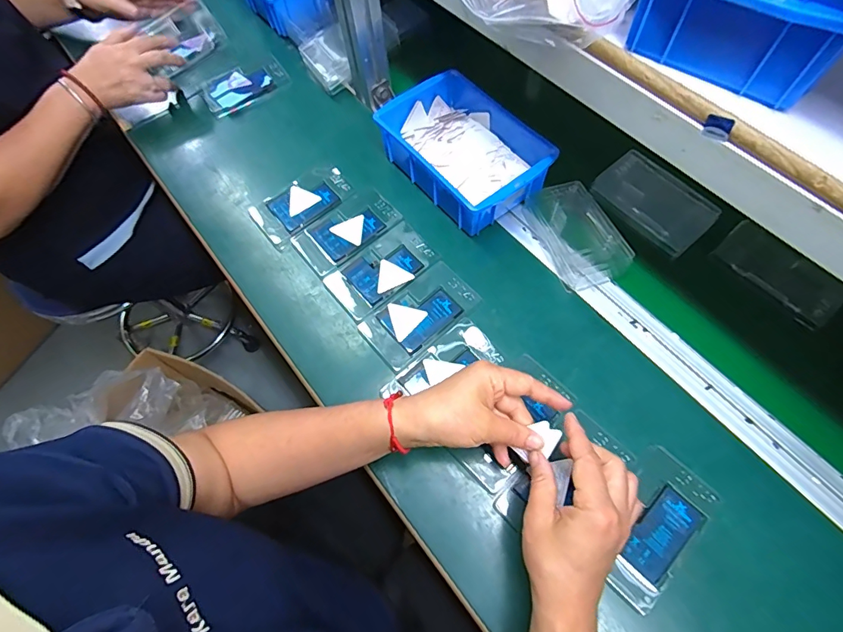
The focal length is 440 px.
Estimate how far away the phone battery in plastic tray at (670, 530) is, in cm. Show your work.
Endpoints: (688, 467), (613, 589)
True size ≈ 12.9 cm
Size in the image = √((688 - 613)² + (589 - 467)²) = 143 px
Depth = focal length × true size / size in the image = 440 × 12.9 / 143 = 39.7 cm
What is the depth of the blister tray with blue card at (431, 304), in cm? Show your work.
Endpoints: (375, 351), (460, 278)
True size ≈ 12.6 cm
Size in the image = √((460 - 375)² + (351 - 278)²) = 112 px
Depth = focal length × true size / size in the image = 440 × 12.6 / 112 = 49.5 cm
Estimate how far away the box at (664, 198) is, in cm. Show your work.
Endpoints: (607, 168), (700, 237)
True size ≈ 14.0 cm
Size in the image = √((700 - 607)² + (237 - 168)²) = 116 px
Depth = focal length × true size / size in the image = 440 × 14.0 / 116 = 53.1 cm
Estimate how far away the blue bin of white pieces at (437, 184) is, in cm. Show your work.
Endpoints: (407, 90), (521, 201)
True size ≈ 20.4 cm
Size in the image = √((521 - 407)² + (201 - 90)²) = 159 px
Depth = focal length × true size / size in the image = 440 × 20.4 / 159 = 56.5 cm
